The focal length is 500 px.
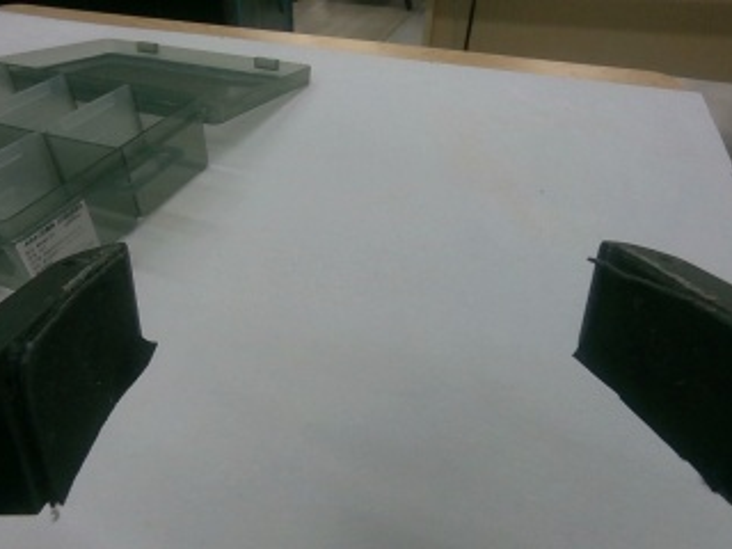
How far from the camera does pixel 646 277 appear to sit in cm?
8.4

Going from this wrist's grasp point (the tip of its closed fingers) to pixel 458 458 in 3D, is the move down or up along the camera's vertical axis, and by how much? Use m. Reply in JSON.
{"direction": "down", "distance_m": 0.050}

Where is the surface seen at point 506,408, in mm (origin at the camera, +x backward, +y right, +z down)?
(-170, 46, 45)

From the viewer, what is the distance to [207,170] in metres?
0.283

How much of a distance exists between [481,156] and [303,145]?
0.108 m

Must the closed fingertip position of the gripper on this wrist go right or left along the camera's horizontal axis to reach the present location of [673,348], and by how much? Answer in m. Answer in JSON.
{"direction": "right", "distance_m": 0.047}

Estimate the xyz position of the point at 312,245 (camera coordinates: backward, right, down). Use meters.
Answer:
(-0.233, -0.026, -0.013)

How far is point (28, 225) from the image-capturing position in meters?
0.177

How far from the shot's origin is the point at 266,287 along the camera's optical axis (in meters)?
0.211

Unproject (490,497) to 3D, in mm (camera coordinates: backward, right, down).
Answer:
(-147, 36, 65)

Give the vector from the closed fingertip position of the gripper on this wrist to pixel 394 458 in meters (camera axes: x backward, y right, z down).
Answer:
(-0.042, 0.009, 0.051)

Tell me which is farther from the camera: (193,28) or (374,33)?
(374,33)

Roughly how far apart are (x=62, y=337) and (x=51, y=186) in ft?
0.666

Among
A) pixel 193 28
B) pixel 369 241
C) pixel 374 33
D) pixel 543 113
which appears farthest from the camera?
pixel 374 33

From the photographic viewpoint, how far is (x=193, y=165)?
0.269 metres

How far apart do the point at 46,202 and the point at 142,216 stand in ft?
0.190

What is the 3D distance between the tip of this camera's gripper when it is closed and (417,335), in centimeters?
8.5

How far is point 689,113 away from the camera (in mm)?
351

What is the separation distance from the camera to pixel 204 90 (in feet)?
1.178

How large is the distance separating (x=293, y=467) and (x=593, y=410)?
10.0cm

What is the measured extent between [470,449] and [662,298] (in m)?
0.094

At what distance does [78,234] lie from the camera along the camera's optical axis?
0.656 ft

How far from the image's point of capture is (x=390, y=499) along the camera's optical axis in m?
0.145

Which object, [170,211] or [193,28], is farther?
[193,28]

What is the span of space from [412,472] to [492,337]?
0.065 meters

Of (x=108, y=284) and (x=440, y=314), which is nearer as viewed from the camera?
(x=108, y=284)

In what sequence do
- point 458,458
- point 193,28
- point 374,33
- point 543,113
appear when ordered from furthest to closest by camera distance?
point 374,33, point 193,28, point 543,113, point 458,458
